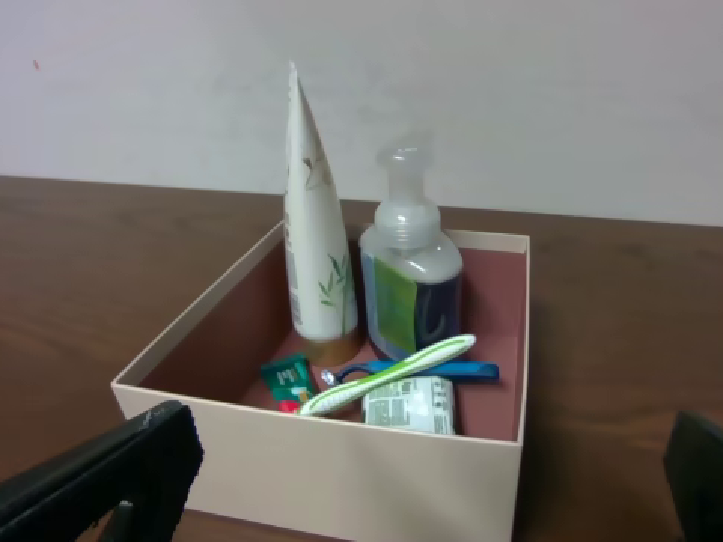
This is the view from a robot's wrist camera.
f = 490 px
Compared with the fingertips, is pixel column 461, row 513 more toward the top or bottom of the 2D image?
Bottom.

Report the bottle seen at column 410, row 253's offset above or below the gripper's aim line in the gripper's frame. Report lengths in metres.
Down by 0.043 metres.

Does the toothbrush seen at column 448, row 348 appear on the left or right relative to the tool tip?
Right.

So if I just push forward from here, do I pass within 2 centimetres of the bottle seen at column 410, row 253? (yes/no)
No.

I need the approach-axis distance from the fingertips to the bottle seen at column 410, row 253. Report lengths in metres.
Approximately 0.201 metres.

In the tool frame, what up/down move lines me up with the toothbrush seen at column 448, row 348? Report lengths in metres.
Down by 0.101 metres.

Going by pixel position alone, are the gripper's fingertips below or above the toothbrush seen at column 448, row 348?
Below.

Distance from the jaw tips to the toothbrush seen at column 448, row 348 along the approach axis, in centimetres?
Approximately 18.6 centimetres.

